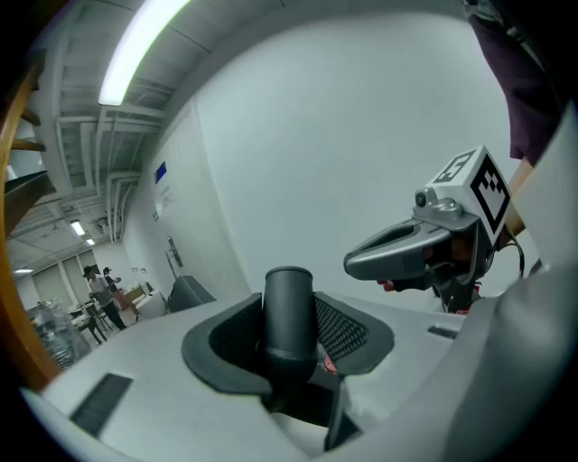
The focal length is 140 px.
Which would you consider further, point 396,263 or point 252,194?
point 252,194

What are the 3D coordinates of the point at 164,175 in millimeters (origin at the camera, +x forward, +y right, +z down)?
(1040, -1239, -545)

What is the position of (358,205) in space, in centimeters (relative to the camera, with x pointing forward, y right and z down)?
(59.3, 33.1, -11.4)

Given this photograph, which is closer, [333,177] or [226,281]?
[333,177]

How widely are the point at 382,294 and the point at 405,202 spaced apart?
0.513 m

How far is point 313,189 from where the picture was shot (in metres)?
0.646

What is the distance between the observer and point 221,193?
0.840m

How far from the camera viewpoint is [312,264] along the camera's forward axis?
0.748m

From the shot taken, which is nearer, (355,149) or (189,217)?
(355,149)

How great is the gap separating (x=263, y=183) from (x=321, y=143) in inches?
14.29

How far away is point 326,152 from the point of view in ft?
1.901

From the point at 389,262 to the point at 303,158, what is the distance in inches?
25.42

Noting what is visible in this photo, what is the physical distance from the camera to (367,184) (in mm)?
558

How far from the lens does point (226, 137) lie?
0.726 m

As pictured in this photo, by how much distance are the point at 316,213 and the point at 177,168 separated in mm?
1238

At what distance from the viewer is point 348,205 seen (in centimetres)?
61.1

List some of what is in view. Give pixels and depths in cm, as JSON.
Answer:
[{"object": "dark grey tube", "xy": [289, 311], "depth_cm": 8.6}]

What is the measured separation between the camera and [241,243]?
88.6 centimetres
